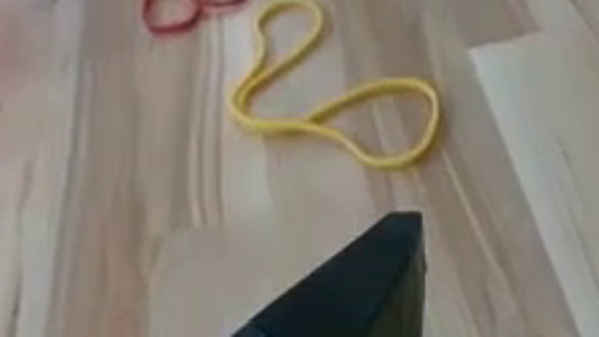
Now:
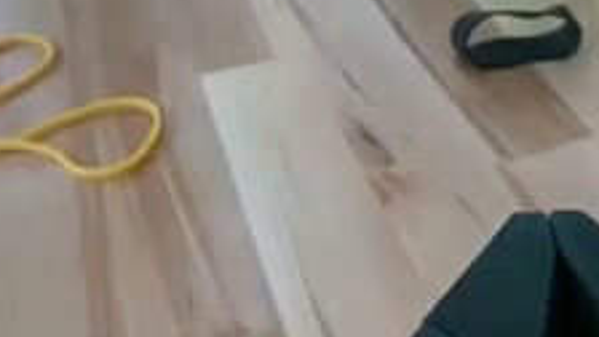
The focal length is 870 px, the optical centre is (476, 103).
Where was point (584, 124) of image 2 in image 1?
out of view
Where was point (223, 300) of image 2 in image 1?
[523, 314]
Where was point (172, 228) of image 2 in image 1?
[463, 229]
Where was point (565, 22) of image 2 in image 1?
out of view
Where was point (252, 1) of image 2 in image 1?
out of view
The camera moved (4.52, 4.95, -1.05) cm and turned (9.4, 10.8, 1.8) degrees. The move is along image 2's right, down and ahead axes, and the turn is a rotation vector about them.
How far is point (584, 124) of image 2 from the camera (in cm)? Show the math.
Same point in image 1: out of view, so can't triangulate
Depth by eye ≈ 34.0 cm
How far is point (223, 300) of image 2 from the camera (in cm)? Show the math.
Same point in image 1: (523, 314)
Lens distortion: small
Corrected for the turn = (523, 314) rotated by (-9.4, -10.8, -1.8) degrees = (365, 476)
Shift in y = 476 − 300 = 176 px
Pixels from centre = 476 − 103 = 373 px
Depth = (focal length × move down − pixels from centre × move ahead) ÷ shift = (870 × 4.95 − 373 × (-1.05)) ÷ 176 = (4306.5 − (-391.65)) ÷ 176 = 4698.15 ÷ 176 = 26.7 cm
